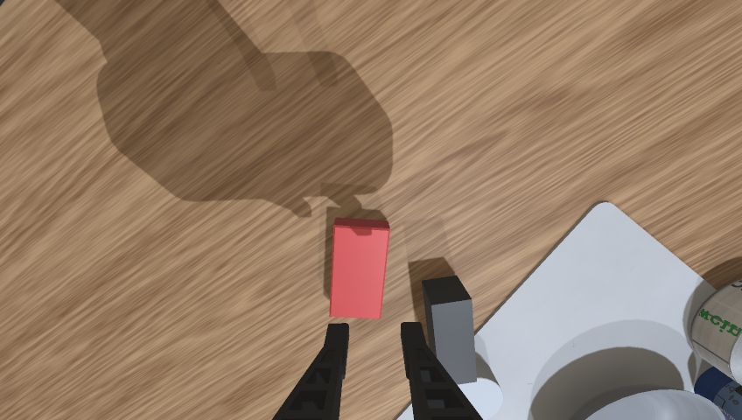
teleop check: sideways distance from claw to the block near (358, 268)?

Left by 0.011 m

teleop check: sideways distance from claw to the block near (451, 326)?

Right by 0.052 m

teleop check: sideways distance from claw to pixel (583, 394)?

Right by 0.186 m

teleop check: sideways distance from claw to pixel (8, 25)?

Left by 0.212 m

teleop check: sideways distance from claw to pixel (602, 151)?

Right by 0.158 m

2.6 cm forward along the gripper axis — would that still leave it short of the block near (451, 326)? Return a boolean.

True

